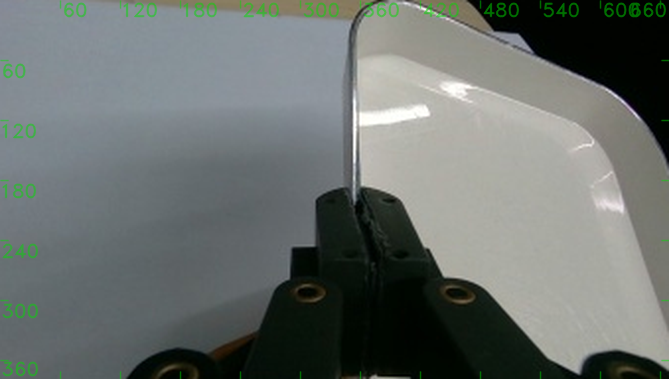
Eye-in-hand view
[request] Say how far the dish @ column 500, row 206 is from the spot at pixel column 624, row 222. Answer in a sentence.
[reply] The distance is about 6.0 centimeters.
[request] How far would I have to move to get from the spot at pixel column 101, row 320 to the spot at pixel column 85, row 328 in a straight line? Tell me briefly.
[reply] Roughly 0.7 centimeters in a straight line.
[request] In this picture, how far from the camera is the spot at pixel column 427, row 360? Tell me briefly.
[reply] Roughly 6.9 centimeters.
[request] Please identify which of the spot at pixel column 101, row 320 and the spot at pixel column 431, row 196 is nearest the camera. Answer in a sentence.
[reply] The closer one is the spot at pixel column 431, row 196.
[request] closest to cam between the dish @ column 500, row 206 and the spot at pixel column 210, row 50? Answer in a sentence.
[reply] The dish @ column 500, row 206 is closer to the camera.
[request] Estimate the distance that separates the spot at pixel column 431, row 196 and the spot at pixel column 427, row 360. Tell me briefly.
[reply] 8.1 centimeters or so.
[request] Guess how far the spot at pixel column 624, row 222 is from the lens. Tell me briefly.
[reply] About 17.8 centimeters.
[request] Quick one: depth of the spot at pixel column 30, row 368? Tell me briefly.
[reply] Somewhere near 16.0 centimeters.
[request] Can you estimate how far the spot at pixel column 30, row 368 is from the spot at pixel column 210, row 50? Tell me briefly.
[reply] Somewhere around 21.7 centimeters.
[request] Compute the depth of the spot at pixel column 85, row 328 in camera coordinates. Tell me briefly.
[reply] 17.6 centimeters from the camera.
